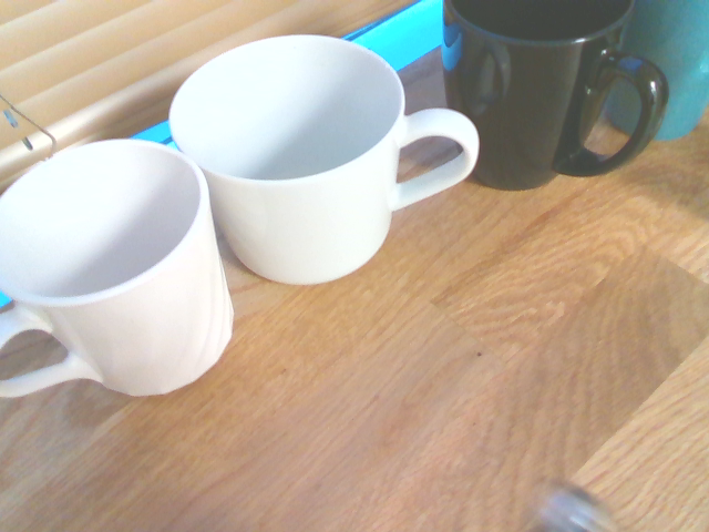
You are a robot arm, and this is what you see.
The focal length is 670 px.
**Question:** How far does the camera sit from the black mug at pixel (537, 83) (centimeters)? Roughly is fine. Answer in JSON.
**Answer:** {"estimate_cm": 30}

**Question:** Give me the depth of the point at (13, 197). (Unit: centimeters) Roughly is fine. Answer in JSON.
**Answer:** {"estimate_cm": 26}

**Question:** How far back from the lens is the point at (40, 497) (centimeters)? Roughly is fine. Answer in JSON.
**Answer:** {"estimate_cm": 27}

